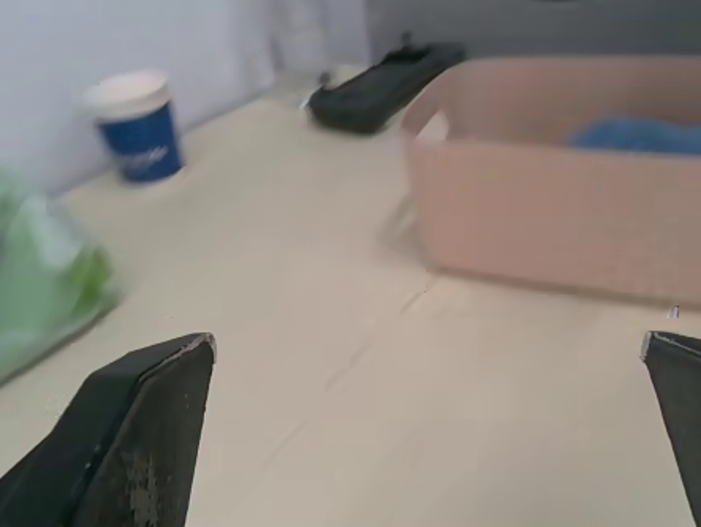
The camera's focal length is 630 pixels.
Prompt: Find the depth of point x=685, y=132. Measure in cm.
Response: The camera is 36.6 cm from point x=685, y=132.

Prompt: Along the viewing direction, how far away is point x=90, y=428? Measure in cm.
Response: Point x=90, y=428 sits about 6.7 cm away.

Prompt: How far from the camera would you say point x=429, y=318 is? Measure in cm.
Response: That's 38.0 cm.

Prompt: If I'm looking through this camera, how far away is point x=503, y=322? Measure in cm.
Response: Roughly 36.8 cm.

